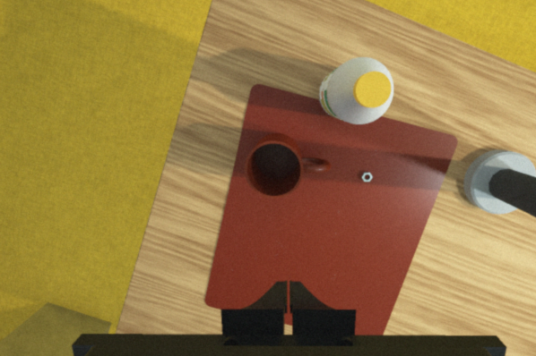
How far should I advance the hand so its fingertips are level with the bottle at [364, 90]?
Only counting the approach direction, the bottle at [364, 90] is forward of the fingertip plane by 152mm.

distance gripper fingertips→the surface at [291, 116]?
Measured from the fingertips, the surface at [291, 116] is 329mm away.

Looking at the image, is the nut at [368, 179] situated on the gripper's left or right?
The nut at [368, 179] lies to the gripper's right.

